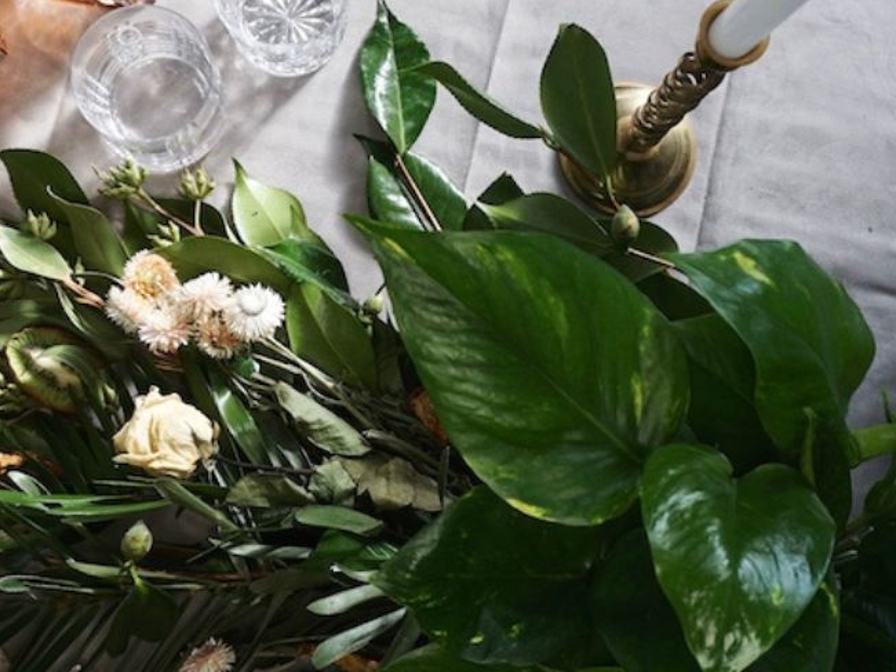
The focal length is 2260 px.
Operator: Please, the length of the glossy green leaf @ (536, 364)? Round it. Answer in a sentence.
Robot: Measured end to end, the glossy green leaf @ (536, 364) is approximately 15 centimetres.
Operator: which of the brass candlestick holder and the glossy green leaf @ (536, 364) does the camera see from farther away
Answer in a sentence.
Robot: Of the pair the brass candlestick holder and the glossy green leaf @ (536, 364), the one farther out is the brass candlestick holder.
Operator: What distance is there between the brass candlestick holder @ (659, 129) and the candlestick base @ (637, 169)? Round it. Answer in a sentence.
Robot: The candlestick base @ (637, 169) lies at a distance from the brass candlestick holder @ (659, 129) of about 8 centimetres.
